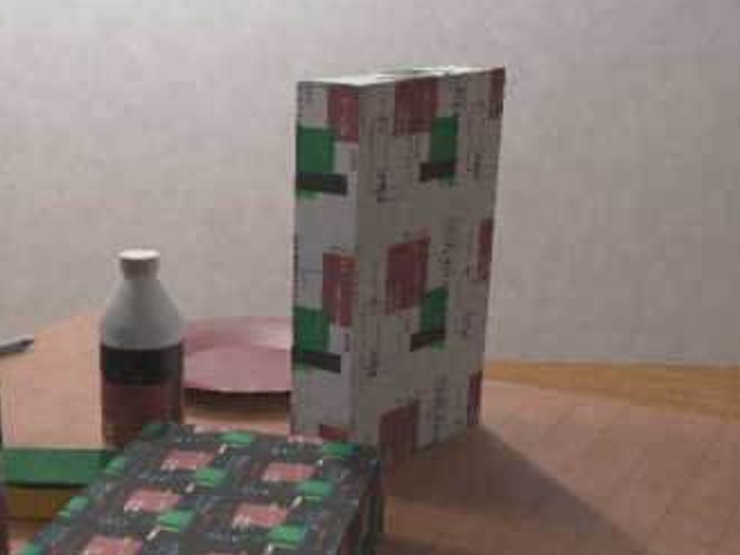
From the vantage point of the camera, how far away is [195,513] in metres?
0.654

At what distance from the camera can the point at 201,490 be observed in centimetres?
68.6

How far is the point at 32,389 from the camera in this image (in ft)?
3.416

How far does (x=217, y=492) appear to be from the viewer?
26.92 inches

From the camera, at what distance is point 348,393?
837mm

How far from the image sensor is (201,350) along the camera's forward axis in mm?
1164

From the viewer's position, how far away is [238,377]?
1085 mm

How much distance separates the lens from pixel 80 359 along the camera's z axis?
113.3 cm
